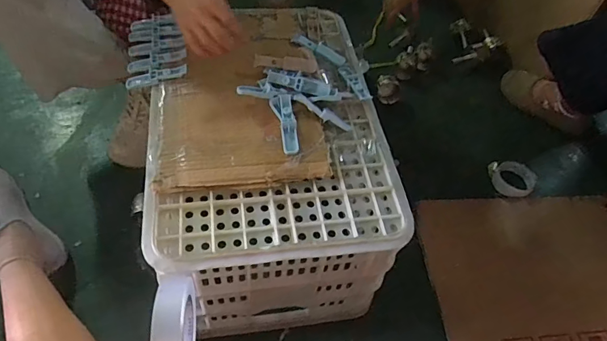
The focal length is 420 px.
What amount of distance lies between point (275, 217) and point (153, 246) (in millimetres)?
154

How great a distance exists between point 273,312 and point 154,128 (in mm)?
355

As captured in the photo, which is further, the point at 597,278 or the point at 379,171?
the point at 597,278

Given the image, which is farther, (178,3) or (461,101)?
(461,101)

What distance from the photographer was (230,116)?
636 millimetres

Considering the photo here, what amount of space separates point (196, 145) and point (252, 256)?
0.182 meters

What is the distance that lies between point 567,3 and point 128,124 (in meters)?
1.133

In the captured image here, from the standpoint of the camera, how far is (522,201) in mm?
983

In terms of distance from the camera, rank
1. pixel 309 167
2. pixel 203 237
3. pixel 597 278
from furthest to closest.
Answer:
pixel 597 278 → pixel 309 167 → pixel 203 237

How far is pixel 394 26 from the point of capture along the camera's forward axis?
1.293 m

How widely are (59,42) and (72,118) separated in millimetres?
272

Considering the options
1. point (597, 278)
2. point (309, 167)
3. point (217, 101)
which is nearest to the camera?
point (309, 167)

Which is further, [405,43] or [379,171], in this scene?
[405,43]

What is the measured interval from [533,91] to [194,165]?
3.401ft

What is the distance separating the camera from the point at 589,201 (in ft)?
3.169

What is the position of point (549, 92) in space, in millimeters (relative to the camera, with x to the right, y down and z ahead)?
(654, -209, 1131)

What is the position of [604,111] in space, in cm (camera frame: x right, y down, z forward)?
(71.9, -14.2, 101.7)

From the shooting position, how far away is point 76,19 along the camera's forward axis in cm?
78.1

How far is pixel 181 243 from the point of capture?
512mm

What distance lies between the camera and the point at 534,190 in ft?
3.316

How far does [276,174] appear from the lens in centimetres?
56.5

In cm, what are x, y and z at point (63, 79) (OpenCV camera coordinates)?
(-45.1, -17.1, 78.9)

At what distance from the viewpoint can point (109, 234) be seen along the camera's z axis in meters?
0.818
